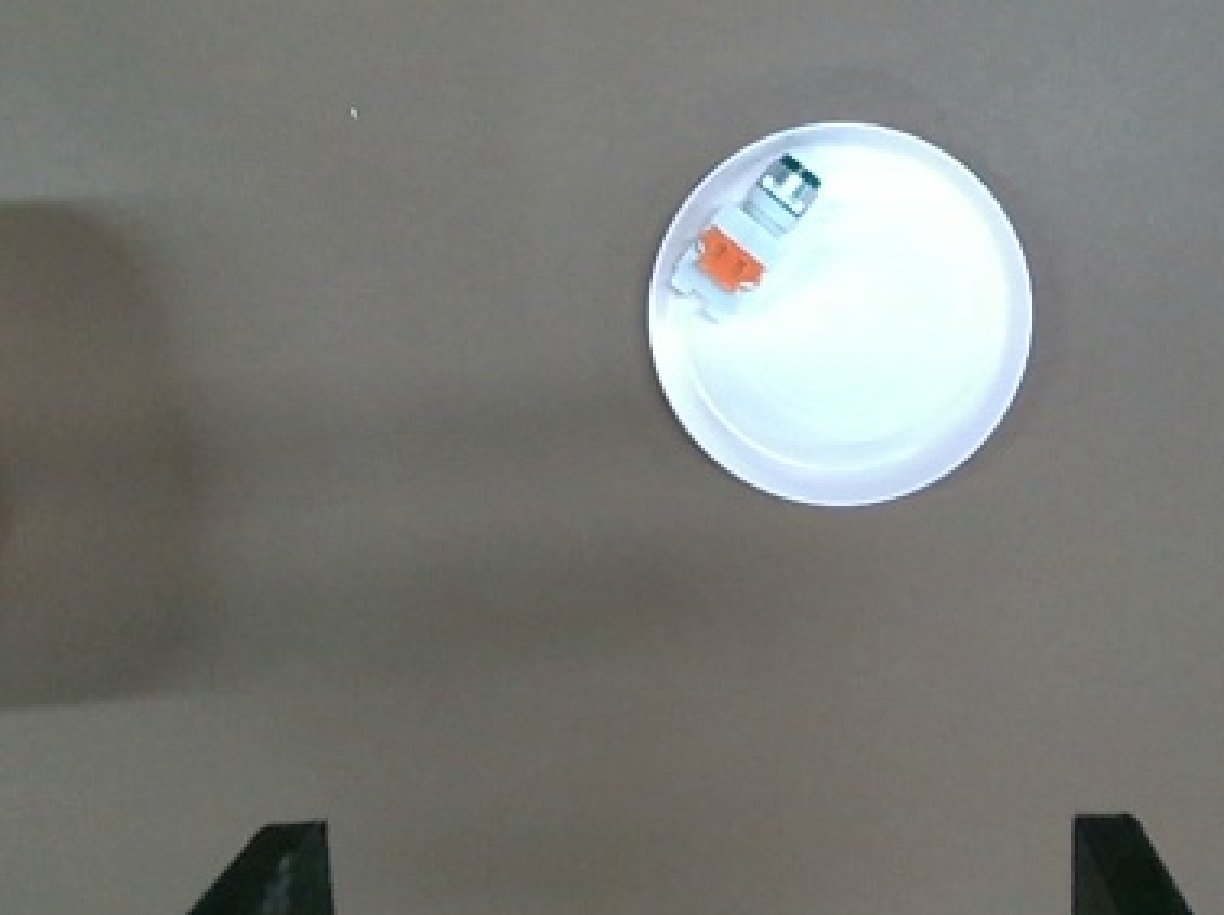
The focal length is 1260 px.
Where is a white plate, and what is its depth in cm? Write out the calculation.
Position in the image: (878, 365)
Edge pixels: (647, 316), (1034, 316)
Span in pixels = 1034 - 647 = 387 px
True span ≈ 18.6 cm
Depth = focal length * true span / span in pixels = 1260 * 18.6 / 387 = 60.6 cm
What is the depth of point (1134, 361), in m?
0.620
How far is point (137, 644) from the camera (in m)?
0.645
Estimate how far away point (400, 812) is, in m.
0.652
